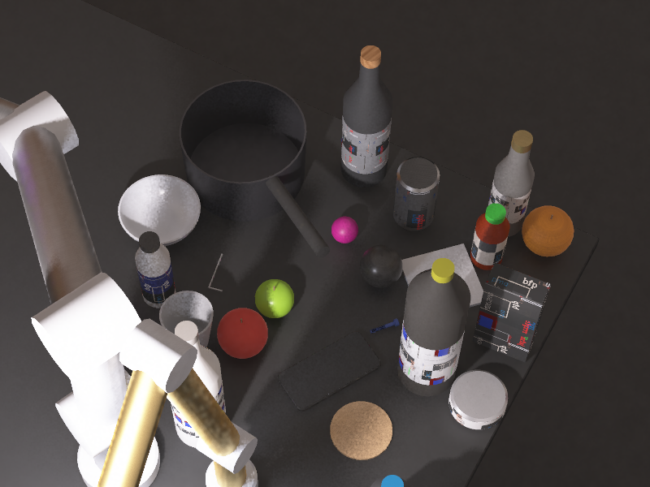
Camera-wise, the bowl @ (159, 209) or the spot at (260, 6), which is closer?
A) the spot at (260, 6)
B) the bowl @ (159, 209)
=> B
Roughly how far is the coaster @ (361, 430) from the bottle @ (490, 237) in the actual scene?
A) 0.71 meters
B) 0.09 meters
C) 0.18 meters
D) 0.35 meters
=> D
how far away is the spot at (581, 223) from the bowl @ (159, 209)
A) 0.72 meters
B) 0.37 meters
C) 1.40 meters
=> C
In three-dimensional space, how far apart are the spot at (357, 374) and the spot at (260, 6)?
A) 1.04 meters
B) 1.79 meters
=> B
